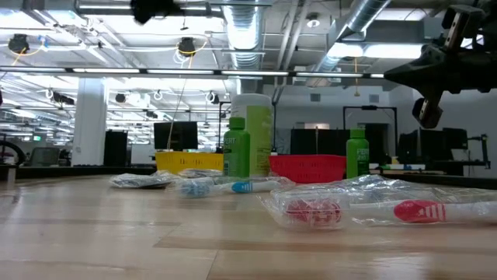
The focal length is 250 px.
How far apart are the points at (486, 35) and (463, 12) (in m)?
0.114
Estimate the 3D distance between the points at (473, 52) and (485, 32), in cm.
6.1
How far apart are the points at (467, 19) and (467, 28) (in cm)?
1.2
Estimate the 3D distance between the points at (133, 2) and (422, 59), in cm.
46.5
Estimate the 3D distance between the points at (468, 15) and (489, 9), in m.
0.122
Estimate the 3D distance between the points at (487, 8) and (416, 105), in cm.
17.0
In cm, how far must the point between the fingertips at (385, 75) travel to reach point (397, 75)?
1.8
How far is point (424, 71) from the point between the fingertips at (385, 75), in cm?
5.2
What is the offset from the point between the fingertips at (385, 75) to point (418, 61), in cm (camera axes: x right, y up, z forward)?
4.7, 1.9, -1.1
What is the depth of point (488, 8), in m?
0.395
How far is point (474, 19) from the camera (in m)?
0.323
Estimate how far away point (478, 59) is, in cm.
36.8
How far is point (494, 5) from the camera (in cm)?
38.7
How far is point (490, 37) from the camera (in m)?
0.392
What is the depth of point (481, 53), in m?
0.374
